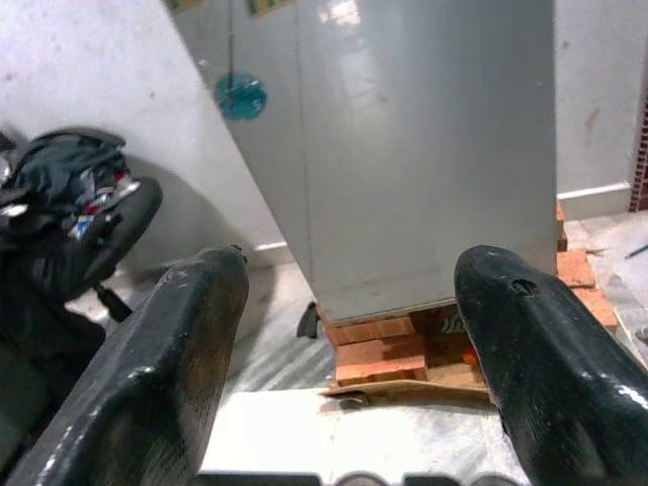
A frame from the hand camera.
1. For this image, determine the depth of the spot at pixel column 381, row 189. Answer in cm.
Approx. 65.4 cm
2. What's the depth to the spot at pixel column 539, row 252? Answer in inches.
Approx. 28.5 in
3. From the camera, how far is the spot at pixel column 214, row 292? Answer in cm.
Approx. 7.6 cm
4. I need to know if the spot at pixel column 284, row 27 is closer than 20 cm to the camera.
Nope
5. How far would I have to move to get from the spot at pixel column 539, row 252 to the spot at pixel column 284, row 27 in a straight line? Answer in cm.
Approx. 55.3 cm
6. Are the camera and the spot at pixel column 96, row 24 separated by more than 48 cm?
Yep
